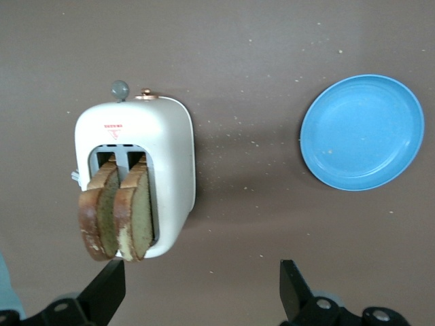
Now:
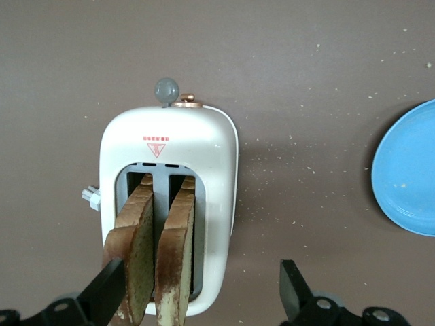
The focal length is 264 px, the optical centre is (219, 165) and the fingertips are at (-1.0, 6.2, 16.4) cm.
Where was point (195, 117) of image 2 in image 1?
[141, 108]
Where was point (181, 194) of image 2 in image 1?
[136, 166]
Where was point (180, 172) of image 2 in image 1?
[134, 149]
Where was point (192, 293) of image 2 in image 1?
[154, 240]
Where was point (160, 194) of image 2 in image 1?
[122, 167]
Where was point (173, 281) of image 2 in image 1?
[125, 220]
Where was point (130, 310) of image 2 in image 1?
[101, 244]
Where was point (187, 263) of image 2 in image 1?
[143, 214]
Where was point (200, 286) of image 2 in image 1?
[158, 233]
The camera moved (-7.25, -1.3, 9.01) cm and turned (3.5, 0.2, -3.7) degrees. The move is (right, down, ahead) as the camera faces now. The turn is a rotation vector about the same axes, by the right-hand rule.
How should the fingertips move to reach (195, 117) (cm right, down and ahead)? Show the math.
Same point in image 1: (141, 108)
Lens distortion: small
Corrected for the turn = (141, 108) rotated by (-3.5, -0.2, 3.7) degrees = (144, 120)
Parallax in x = 144 - 195 = -51 px
Pixels from centre = 144 - 219 = -75 px
Depth = (focal length * move right - pixels from centre * move ahead) / parallax = (264 * (-7.25) - (-75) * 9.01) / (-51) = (-1914 - (-675.75)) / (-51) = -1238.25 / (-51) = 24.3 cm
Right of the camera = (x - centre x) * depth / focal length = (195 - 219) * 24.3 / 264 = -2.2 cm
Down from the camera = (y - centre y) * depth / focal length = (117 - 165) * 24.3 / 264 = -4.4 cm
From the fingertips = (right, down, depth) - fingertips = (-2.2, -4.4, 24.3) - (-1.0, 6.2, 16.4) = (-1.2, -10.6, 7.9) cm
Between the fingers? no
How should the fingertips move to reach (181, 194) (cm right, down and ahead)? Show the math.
Same point in image 1: (136, 166)
Lens distortion: small
Corrected for the turn = (136, 166) rotated by (-3.5, -0.2, 3.7) degrees = (134, 177)
Parallax in x = 134 - 181 = -47 px
Pixels from centre = 134 - 219 = -85 px
Depth = (focal length * move right - pixels from centre * move ahead) / parallax = (264 * (-7.25) - (-85) * 9.01) / (-47) = (-1914 - (-765.85)) / (-47) = -1148.15 / (-47) = 24.4 cm
Right of the camera = (x - centre x) * depth / focal length = (181 - 219) * 24.4 / 264 = -3.5 cm
Down from the camera = (y - centre y) * depth / focal length = (194 - 165) * 24.4 / 264 = 2.7 cm
From the fingertips = (right, down, depth) - fingertips = (-3.5, 2.7, 24.4) - (-1.0, 6.2, 16.4) = (-2.5, -3.5, 8.0) cm
Between the fingers? no
